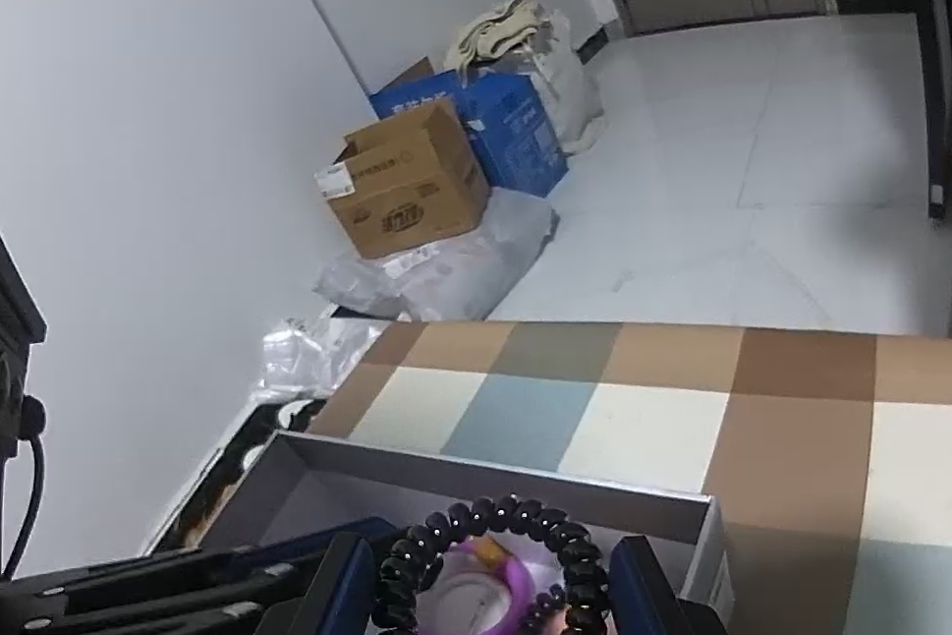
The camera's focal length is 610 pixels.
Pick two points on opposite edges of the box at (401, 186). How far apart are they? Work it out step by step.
True size: about 28.6 cm
Endpoints: (337, 216), (473, 153)
Size in pixels = sqrt((473 - 337)^2 + (216 - 153)^2) = 150 px
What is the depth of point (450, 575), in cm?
22.8
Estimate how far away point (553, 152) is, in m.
1.347
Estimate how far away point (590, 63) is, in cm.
201.0
